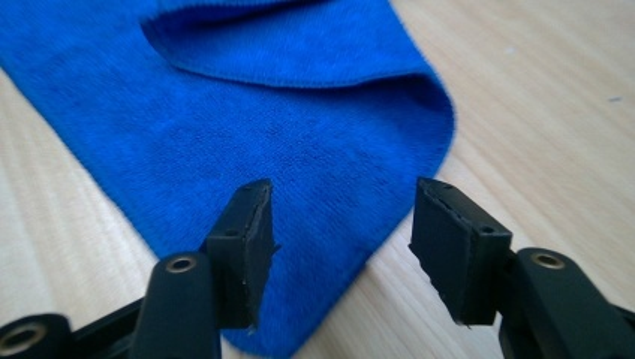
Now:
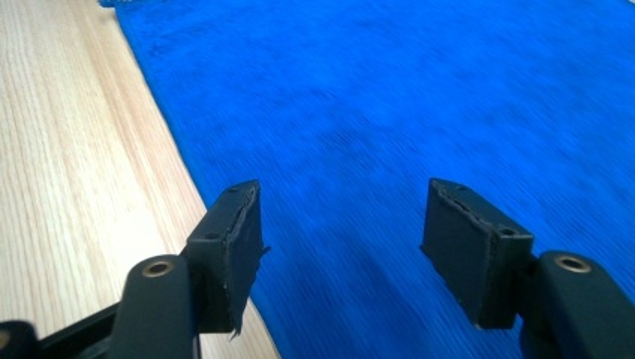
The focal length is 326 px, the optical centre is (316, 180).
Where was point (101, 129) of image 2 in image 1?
out of view
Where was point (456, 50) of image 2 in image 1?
out of view
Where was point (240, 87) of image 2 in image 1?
out of view
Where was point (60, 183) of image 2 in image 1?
out of view
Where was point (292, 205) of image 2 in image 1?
[124, 95]
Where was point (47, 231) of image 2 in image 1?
out of view
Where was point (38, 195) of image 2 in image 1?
out of view
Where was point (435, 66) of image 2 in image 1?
out of view
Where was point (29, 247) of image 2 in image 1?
out of view
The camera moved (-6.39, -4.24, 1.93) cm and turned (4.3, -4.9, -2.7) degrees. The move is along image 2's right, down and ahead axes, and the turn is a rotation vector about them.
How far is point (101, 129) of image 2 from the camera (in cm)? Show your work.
In image 1: out of view, so can't triangulate
Depth by eye ≈ 15.9 cm
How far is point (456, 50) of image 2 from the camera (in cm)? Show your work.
In image 1: out of view, so can't triangulate
Depth by eye ≈ 19.3 cm
